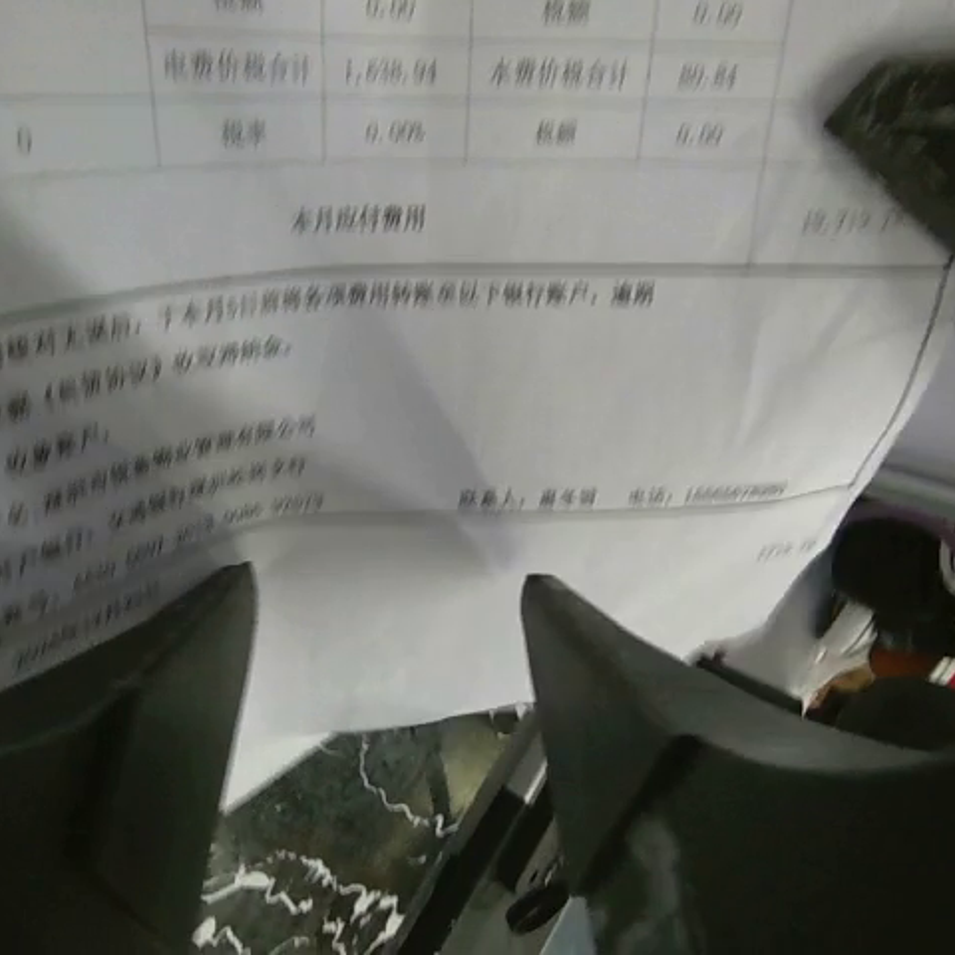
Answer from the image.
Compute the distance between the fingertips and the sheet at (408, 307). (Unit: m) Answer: 0.052 meters
